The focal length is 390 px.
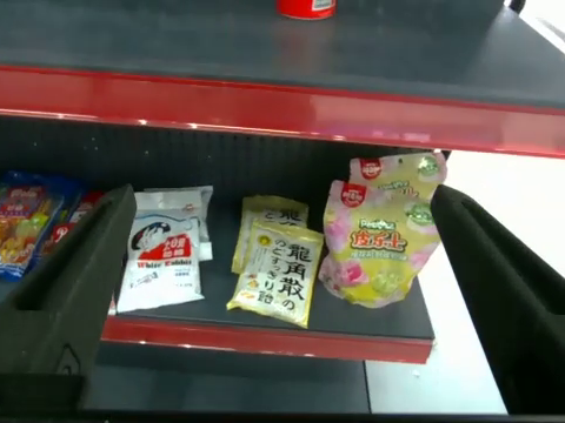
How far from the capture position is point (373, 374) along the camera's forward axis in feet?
3.427

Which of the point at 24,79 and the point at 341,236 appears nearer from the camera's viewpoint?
the point at 24,79

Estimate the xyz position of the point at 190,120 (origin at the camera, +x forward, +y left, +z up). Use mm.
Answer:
(306, 73, 72)

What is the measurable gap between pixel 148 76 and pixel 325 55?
156 millimetres

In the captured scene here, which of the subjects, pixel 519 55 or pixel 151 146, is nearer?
pixel 519 55

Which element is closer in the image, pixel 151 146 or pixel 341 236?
pixel 341 236

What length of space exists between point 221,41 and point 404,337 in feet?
1.684

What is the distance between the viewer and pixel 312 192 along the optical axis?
2.655 ft

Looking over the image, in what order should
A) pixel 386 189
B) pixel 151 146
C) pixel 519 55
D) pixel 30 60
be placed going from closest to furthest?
1. pixel 30 60
2. pixel 519 55
3. pixel 386 189
4. pixel 151 146

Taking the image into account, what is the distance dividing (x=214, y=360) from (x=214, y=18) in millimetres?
799

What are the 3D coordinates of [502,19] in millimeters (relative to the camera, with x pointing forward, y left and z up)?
(477, -257, 226)

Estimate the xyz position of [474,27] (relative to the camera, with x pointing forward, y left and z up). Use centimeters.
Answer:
(44.7, -21.2, 20.4)

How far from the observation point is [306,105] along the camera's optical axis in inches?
12.13

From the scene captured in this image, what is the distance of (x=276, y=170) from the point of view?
2.551ft

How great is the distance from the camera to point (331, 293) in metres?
0.666

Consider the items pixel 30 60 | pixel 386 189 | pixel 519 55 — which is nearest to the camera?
pixel 30 60

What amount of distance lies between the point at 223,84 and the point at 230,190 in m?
0.508

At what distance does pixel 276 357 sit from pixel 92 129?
0.679 m

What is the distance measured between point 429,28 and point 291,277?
0.407m

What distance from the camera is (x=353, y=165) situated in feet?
1.991

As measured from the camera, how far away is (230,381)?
3.042ft

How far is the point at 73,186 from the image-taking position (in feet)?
2.430

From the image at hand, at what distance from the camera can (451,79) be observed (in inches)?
13.08
